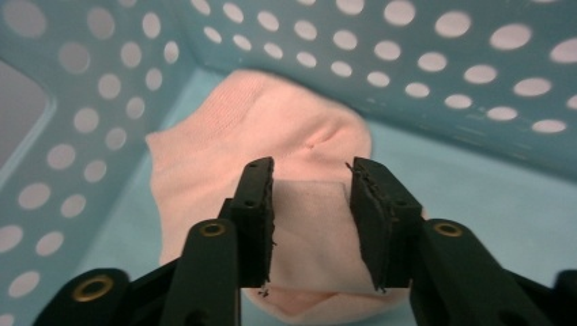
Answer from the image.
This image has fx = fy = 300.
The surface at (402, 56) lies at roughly 98 millimetres from the camera.
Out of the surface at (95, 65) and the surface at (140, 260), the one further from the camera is the surface at (140, 260).
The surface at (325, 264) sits 82 millimetres from the camera.
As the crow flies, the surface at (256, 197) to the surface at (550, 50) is 86 millimetres.
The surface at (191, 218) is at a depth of 119 millimetres.
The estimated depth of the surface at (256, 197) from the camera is 75 millimetres.
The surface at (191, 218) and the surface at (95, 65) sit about 65 millimetres from each other.
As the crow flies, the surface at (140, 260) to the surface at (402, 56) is 127 millimetres.
